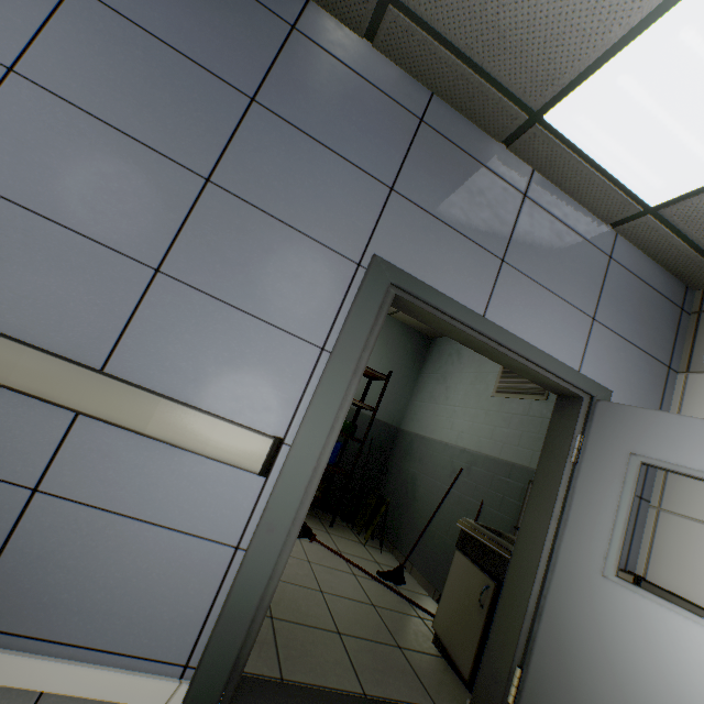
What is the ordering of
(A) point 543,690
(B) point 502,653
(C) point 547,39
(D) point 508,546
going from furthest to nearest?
(D) point 508,546
(B) point 502,653
(A) point 543,690
(C) point 547,39

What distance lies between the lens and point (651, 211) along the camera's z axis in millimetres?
2268

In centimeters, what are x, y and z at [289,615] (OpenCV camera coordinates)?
(-42, 179, 239)

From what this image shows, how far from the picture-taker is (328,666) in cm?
206

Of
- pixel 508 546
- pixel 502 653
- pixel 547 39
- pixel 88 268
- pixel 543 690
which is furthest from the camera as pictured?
pixel 508 546

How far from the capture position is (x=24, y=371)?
4.33ft

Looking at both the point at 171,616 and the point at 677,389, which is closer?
the point at 171,616

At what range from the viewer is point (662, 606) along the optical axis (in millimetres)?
1673

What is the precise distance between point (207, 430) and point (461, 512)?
333 cm

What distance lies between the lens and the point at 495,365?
4441mm

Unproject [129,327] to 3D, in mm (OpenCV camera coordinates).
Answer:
(-946, -105, 1494)

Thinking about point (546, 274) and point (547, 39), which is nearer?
point (547, 39)

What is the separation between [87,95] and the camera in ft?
4.93

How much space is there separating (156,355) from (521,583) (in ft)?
7.89

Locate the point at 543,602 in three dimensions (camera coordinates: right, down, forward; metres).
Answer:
(1.10, 1.43, 2.01)

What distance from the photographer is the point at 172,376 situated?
1.53 metres

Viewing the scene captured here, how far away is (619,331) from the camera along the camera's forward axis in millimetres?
2459

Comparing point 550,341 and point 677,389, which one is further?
point 677,389

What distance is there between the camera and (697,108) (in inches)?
65.2

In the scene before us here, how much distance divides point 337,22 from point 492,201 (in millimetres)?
1306

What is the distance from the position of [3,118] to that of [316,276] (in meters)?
1.38

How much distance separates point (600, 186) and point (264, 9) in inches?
85.6

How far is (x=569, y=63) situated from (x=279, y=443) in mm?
2272
